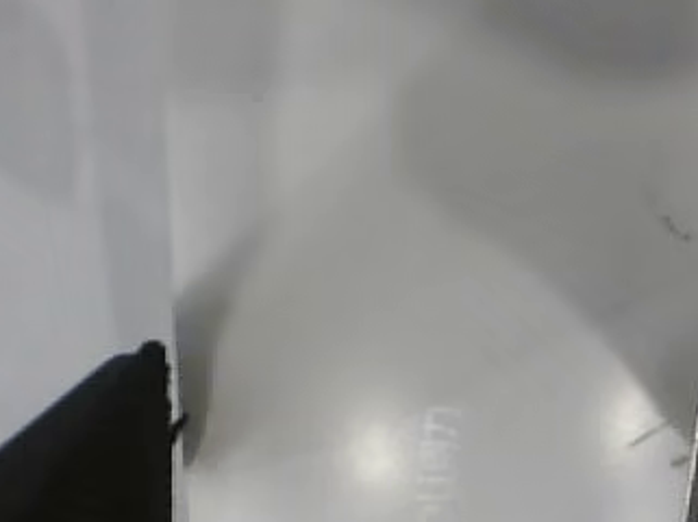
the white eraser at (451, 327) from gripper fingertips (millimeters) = 11
